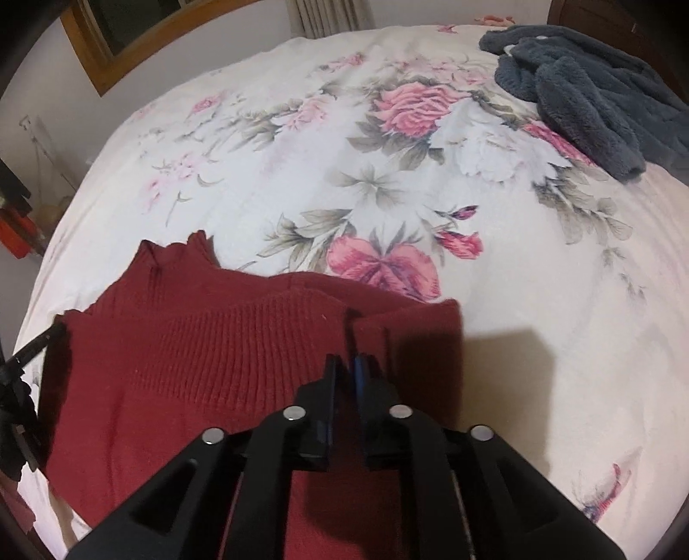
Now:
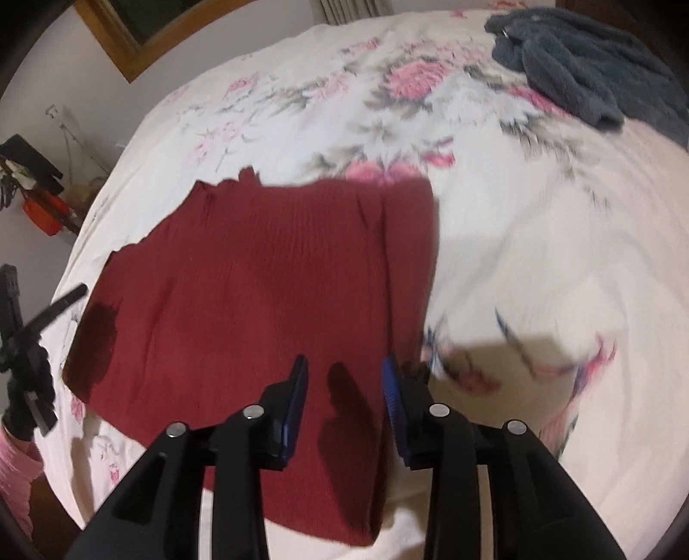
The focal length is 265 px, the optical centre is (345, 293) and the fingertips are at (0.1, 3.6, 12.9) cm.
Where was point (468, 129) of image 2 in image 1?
[493, 192]
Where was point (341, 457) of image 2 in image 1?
out of view
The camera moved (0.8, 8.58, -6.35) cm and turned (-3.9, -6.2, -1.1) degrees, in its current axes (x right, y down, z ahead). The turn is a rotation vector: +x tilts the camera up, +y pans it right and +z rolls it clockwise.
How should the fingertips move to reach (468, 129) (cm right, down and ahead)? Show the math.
Match in image 1: (493, 192)
Lens distortion: too large to triangulate
Depth by eye ≈ 22.2 cm
Right of the camera ≈ 13.2 cm
Down from the camera ≈ -17.7 cm
From the fingertips = (right, down, depth) - fingertips = (13.2, -17.7, 22.2) - (0.1, 3.6, 12.9) = (13.1, -21.3, 9.3) cm
Is that point where the fingertips would close? no
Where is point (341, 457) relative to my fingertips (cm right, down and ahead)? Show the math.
Match in image 1: out of view, so can't triangulate
Depth by eye ≈ 14.0 cm
Right of the camera ≈ -0.2 cm
Down from the camera ≈ 10.0 cm
From the fingertips = (right, down, depth) - fingertips = (-0.2, 10.0, 14.0) - (0.1, 3.6, 12.9) = (-0.3, 6.4, 1.1) cm
Is that point where the fingertips would close? no
